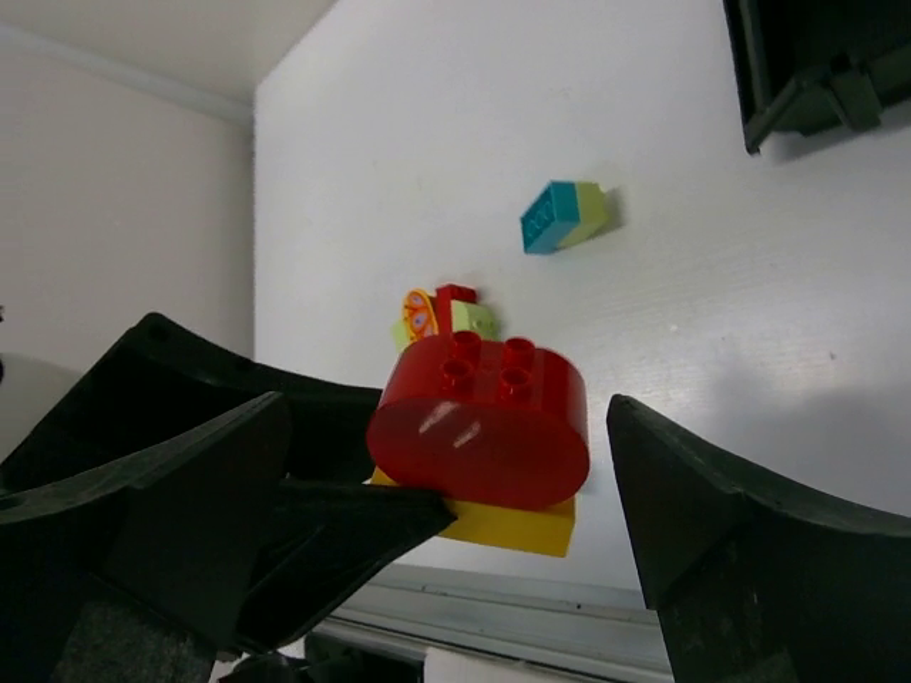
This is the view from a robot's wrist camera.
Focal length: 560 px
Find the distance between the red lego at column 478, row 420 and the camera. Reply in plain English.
15 centimetres.
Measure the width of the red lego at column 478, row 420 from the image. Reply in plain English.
6 centimetres wide.
